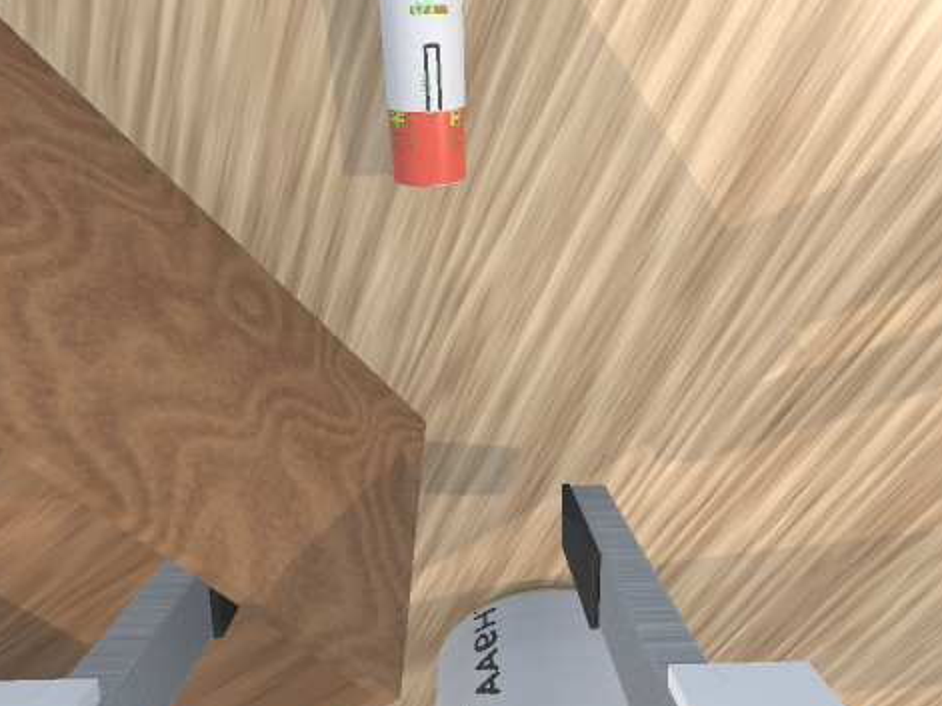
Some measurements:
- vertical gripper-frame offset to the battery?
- 10.3 centimeters up.
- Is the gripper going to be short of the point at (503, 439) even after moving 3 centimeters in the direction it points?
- No.
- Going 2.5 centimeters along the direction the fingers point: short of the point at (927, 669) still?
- Yes.
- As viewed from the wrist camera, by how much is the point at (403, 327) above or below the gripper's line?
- 4.5 centimeters up.
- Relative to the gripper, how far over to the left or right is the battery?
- 0.4 centimeters to the right.
